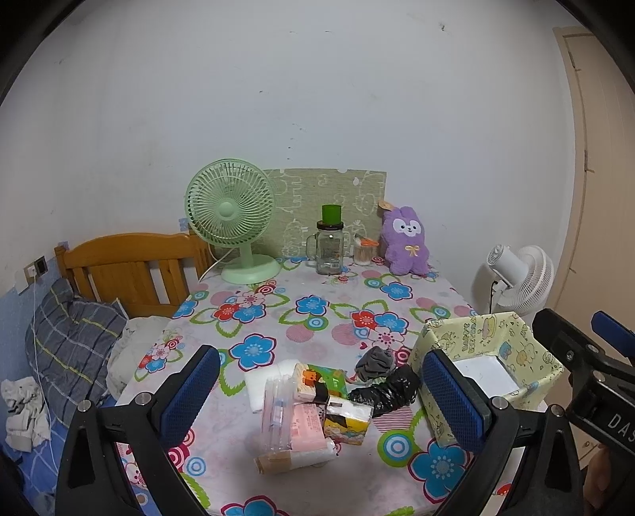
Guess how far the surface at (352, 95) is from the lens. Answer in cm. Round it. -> 58 cm
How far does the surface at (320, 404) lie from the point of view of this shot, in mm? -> 309 mm
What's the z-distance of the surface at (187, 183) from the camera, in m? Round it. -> 0.67 m
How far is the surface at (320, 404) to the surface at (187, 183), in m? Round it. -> 0.74 m
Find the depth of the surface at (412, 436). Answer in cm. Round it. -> 25 cm
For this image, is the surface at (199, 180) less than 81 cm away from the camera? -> yes
